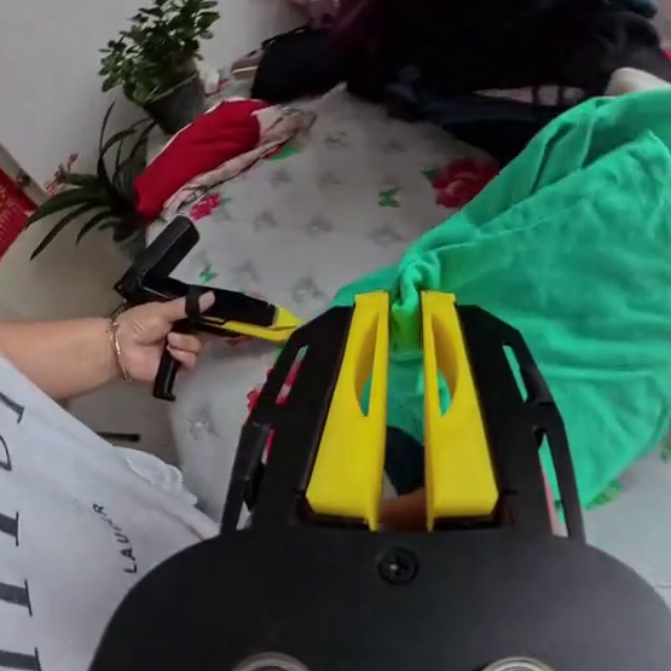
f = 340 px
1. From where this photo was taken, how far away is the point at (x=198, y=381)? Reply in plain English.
About 47.7 cm from the camera.
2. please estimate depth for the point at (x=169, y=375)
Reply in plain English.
Its depth is about 36.1 cm.
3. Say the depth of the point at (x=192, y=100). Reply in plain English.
It's 88.8 cm away.
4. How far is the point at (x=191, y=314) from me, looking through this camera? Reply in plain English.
The point at (x=191, y=314) sits about 34.9 cm away.
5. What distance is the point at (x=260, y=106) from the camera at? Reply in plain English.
About 75.5 cm from the camera.
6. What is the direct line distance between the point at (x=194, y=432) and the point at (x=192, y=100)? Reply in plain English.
roughly 100.9 cm
